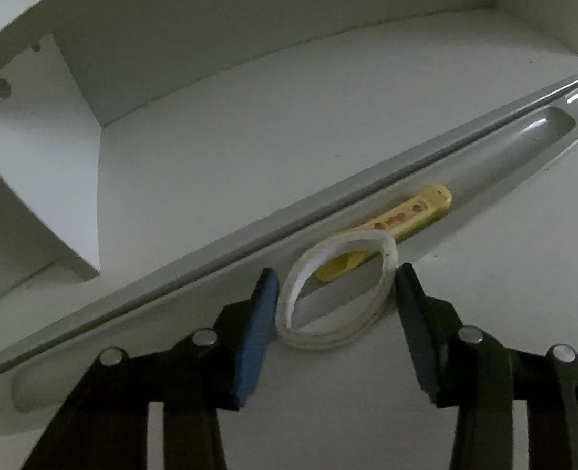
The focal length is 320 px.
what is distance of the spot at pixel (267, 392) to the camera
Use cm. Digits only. 11.1
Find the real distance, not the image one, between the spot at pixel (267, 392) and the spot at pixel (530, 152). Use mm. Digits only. 189
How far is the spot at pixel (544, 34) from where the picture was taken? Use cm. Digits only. 22.9
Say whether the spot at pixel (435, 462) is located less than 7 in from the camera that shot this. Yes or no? yes
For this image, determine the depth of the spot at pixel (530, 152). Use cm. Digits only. 14.8
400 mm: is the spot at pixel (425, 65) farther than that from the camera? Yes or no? no
